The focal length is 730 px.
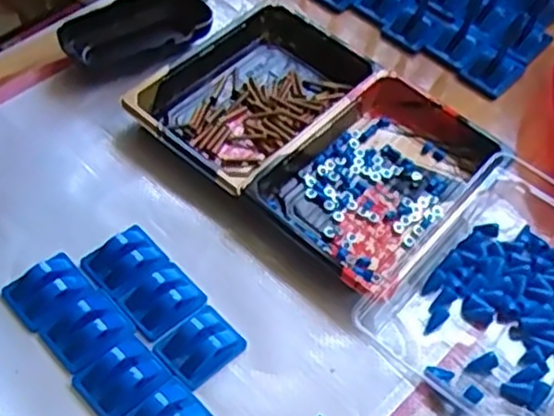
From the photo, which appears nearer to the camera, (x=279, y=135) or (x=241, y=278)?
(x=241, y=278)

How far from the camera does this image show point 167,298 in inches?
16.08

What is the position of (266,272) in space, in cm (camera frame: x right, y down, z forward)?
(-0.7, 3.9, 44.4)

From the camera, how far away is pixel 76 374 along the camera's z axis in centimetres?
38.2

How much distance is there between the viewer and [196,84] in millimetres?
535

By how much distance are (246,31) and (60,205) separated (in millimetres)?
206

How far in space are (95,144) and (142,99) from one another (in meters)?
0.047

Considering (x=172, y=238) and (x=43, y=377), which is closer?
(x=43, y=377)

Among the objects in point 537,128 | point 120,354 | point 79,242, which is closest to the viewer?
point 120,354

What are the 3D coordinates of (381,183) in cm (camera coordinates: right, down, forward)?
(6.9, -1.6, 49.8)

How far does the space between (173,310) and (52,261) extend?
7.8 centimetres

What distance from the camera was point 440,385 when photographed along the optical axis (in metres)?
0.413

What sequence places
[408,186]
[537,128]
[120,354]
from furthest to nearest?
[537,128] > [408,186] > [120,354]

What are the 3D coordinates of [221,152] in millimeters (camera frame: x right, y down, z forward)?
(-38, -37, 498)

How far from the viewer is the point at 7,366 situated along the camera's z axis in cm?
38.1

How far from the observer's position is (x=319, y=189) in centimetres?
48.4

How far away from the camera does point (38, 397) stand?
375 millimetres

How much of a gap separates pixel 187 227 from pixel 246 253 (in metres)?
0.042

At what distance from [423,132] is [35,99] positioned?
27.6 cm

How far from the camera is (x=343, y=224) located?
0.473m

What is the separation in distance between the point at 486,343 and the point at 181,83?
0.883 ft

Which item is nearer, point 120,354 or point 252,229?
point 120,354

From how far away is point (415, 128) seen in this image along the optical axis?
1.756 feet
